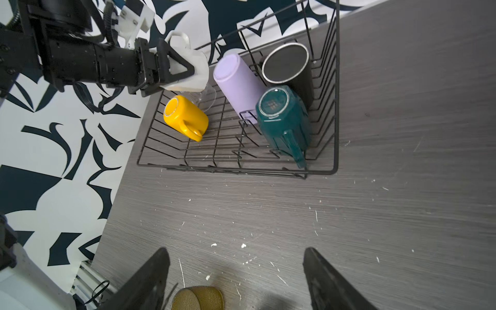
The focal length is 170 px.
[request] Along the gripper's pointing direction, how far is the fingertip plane from the dark-green mug at [281, 110]?
a: 97mm b: 187mm c: 702mm d: 363mm
[reply] b
[request] How far must I translate sideways so my jaws align with the dark-green mug at [281, 110]?
a: 59mm right b: 59mm left
[reply] a
[request] Do you know how far the fingertips are from the black dish rack at [233, 150]?
a: 207mm b: 358mm
[reply] b
[request] Is the yellow mug at [185, 117] still farther away than 860mm along the line the tool tip is pointing?
a: Yes b: No
[reply] b
[request] lateral/vertical alignment correction for the white mug at [193, 83]
a: 99mm left, 53mm down b: 99mm right, 53mm up c: 99mm left, 53mm up d: 99mm right, 53mm down
[reply] c
[request] What distance is the white mug at [193, 83] from the camera at?
a: 764mm b: 368mm
[reply] b
[request] Tell me which way, left or right, the TCP should go for the yellow mug at [185, 117].
a: right b: left
[reply] b
